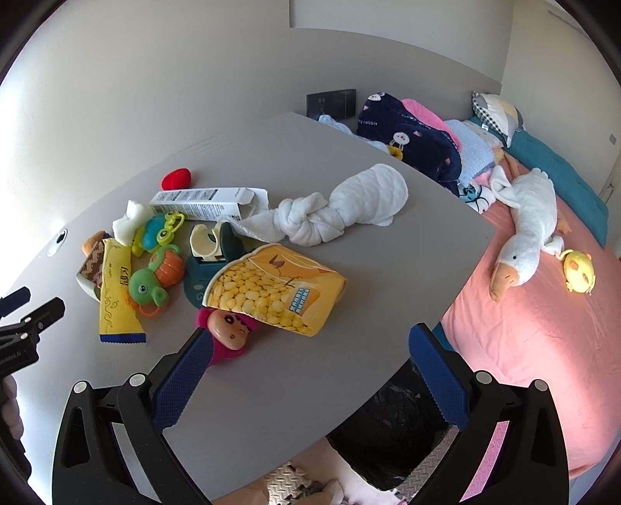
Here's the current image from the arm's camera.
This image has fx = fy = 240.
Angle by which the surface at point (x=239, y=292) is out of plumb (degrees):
76°
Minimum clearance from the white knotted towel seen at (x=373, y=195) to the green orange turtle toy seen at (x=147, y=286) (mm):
59 millimetres
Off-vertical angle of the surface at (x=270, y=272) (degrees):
57°
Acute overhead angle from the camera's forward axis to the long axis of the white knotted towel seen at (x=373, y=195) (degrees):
62°
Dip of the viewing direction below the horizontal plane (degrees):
52°
